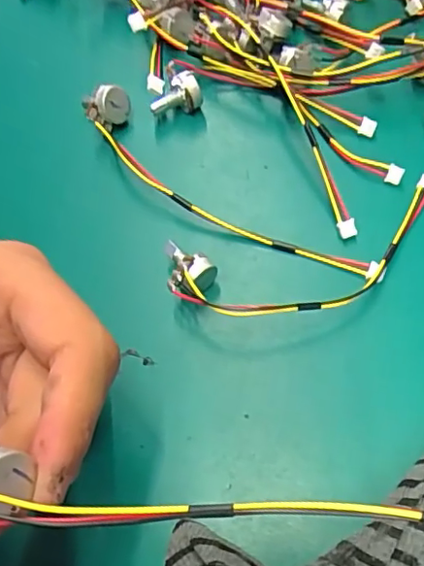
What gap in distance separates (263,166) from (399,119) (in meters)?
0.07

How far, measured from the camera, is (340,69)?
0.28 meters

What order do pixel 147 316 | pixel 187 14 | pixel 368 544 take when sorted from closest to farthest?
pixel 368 544, pixel 147 316, pixel 187 14

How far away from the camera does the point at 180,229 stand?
0.28 meters

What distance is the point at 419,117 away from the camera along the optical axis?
11.21 inches

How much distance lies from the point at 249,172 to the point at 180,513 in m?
0.19

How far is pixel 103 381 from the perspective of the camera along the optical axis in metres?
0.16

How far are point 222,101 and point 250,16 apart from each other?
1.60 inches

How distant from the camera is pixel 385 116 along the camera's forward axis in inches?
11.36

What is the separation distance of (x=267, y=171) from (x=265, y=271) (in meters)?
0.05

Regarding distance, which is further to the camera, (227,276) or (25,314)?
(227,276)

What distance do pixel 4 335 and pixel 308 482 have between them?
116 millimetres

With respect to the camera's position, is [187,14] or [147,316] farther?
[187,14]

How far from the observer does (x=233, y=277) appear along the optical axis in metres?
0.26

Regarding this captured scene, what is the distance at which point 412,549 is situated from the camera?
0.16 m

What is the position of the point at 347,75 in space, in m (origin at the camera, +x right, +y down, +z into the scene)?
(0.065, -0.094, 0.280)

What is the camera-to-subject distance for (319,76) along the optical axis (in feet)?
0.93

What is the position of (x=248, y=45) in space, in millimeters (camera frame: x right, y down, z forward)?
(19, -110, 295)

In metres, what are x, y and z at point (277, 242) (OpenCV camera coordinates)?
(0.030, -0.017, 0.257)

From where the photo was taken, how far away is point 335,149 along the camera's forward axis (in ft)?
0.91

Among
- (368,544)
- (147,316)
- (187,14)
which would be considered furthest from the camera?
(187,14)
